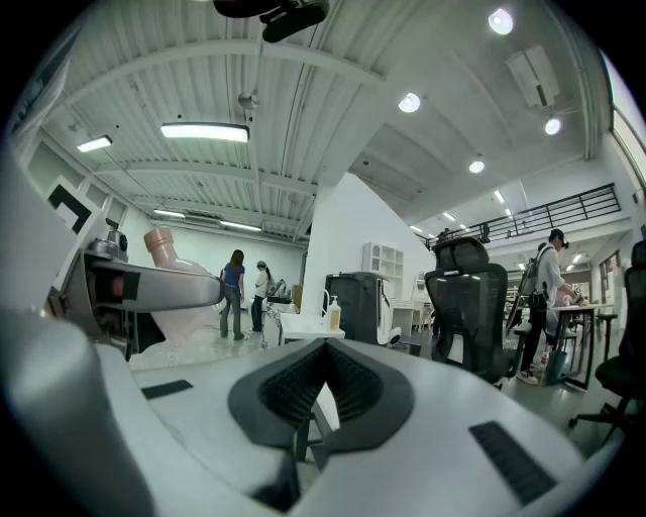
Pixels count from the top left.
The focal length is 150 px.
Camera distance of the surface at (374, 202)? About 137.9 in.
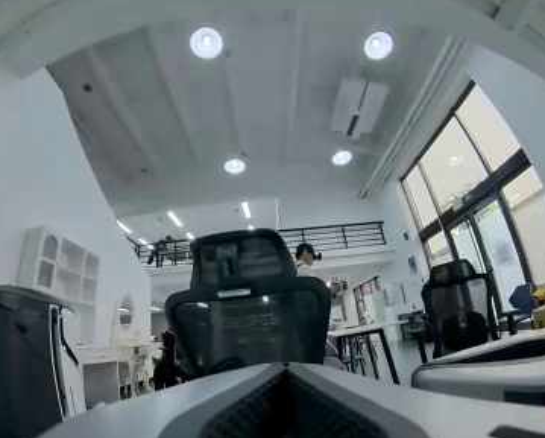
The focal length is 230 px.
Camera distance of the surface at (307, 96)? About 205.3 in.
